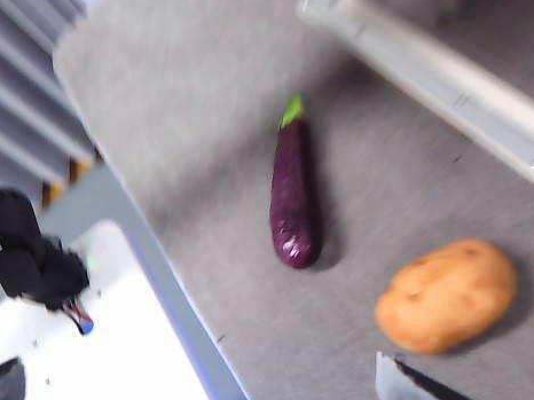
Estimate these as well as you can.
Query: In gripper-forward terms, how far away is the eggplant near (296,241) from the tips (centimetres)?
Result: It's 28.6 centimetres.
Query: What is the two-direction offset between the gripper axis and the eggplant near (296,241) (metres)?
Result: You'd move 0.071 metres right and 0.057 metres down.
